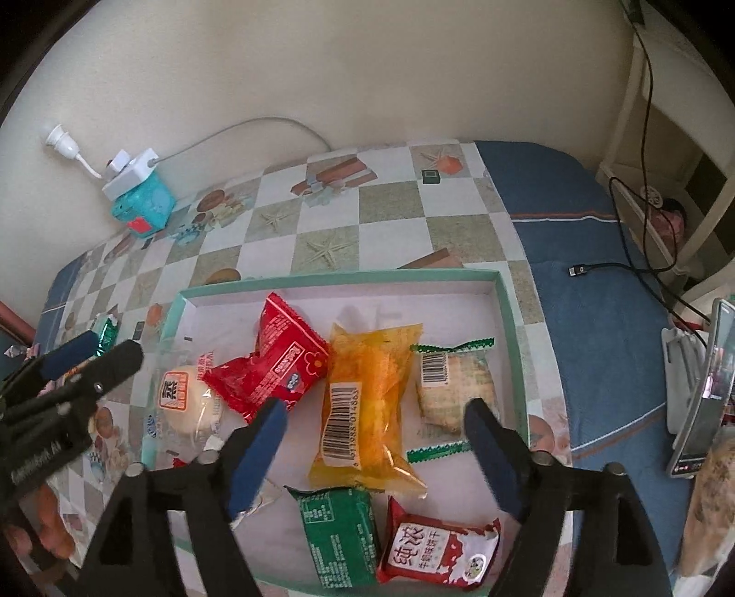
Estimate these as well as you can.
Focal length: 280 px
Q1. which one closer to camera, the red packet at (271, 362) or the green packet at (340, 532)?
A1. The green packet.

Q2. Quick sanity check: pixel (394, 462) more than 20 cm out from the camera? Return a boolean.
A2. False

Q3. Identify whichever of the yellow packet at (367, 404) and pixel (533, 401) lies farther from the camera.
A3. Pixel (533, 401).

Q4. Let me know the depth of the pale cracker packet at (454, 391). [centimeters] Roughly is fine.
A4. 17 cm.

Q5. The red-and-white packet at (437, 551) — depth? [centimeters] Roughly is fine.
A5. 12 cm.

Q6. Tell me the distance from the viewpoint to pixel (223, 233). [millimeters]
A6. 300 mm.

